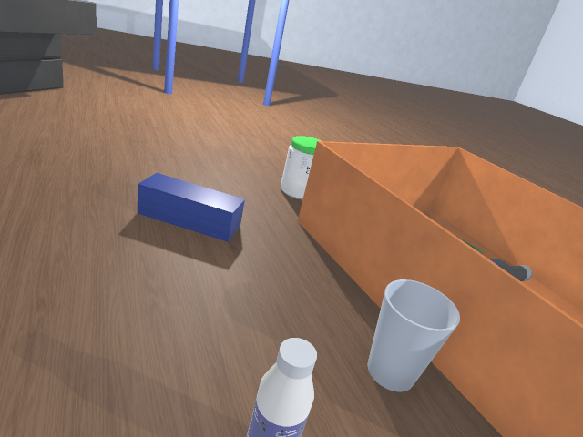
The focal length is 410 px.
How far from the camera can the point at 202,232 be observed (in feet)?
2.310

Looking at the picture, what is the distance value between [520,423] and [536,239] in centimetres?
46.4

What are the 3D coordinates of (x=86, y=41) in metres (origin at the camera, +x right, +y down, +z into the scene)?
(-0.988, -0.858, 1.991)

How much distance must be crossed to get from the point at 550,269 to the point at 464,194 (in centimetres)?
24.1

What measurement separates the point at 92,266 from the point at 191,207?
0.590 feet

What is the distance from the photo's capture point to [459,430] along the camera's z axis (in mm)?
458

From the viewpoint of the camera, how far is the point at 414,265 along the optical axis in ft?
1.832

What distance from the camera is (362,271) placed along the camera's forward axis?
25.84 inches

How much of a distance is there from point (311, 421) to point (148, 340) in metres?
0.209

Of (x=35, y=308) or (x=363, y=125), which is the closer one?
(x=35, y=308)

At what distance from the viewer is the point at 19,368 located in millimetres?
417

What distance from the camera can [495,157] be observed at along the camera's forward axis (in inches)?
65.93

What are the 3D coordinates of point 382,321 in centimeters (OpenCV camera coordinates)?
(10.5, 11.9, 46.8)

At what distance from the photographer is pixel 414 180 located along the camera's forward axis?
92.1 centimetres

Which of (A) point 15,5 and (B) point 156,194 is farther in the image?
(A) point 15,5

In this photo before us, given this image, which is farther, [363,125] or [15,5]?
[363,125]

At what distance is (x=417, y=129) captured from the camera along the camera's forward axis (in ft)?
6.027
